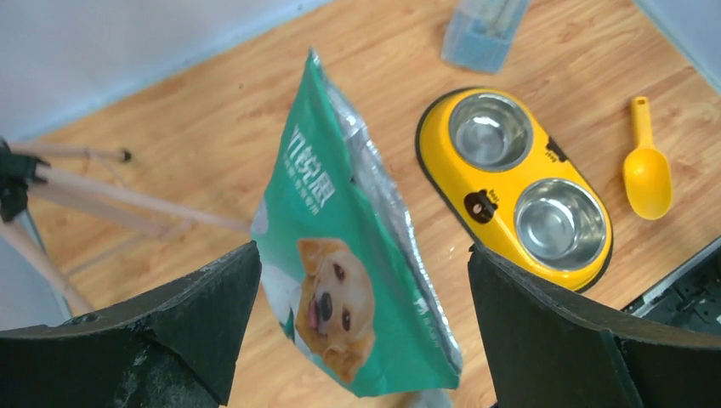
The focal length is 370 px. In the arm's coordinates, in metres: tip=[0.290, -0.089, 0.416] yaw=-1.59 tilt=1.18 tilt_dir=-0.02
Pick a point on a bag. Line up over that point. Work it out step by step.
Bag: at (343, 278)
Where the gripper would land: (361, 277)
Error right in the image ≈ -0.013 m
Error up in the image ≈ 0.001 m
Image right, in the arm's axes = (cos(yaw), sin(yaw)) = (cos(-1.59), sin(-1.59)) = (-0.019, -1.000)
Image up, in the arm's axes = (-sin(yaw), cos(yaw)) = (1.000, -0.019)
Move = error right * image right + error up * image up = -0.013 * (-0.019, -1.000) + 0.001 * (1.000, -0.019) = (0.001, 0.013) m
Target = tip + move = (0.290, -0.089) + (0.001, 0.013) = (0.291, -0.076) m
Length of the move = sqrt(0.001^2 + 0.013^2) = 0.013 m
Lined up to begin with (within 0.02 m)? 0.013 < 0.02, so yes
